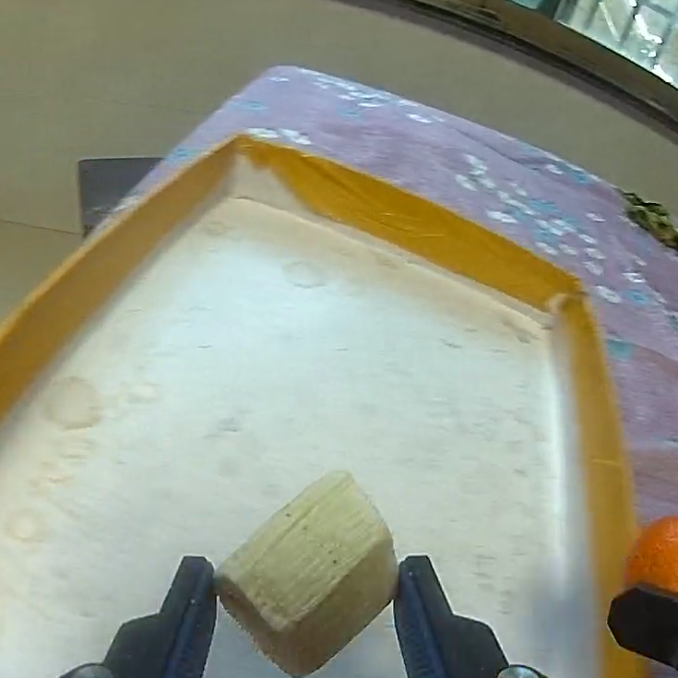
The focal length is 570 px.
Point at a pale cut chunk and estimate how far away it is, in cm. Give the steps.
Position in the image: (308, 581)
Edges: (249, 633), (381, 517)
Size in the image = sqrt((381 - 249)^2 + (633 - 517)^2) = 176 px
Real size: about 3.4 cm
Distance from the camera = focal length * real size / size in the image = 570 * 3.4 / 176 = 11.0 cm
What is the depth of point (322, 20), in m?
1.02
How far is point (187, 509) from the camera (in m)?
0.18
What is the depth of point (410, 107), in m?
0.56
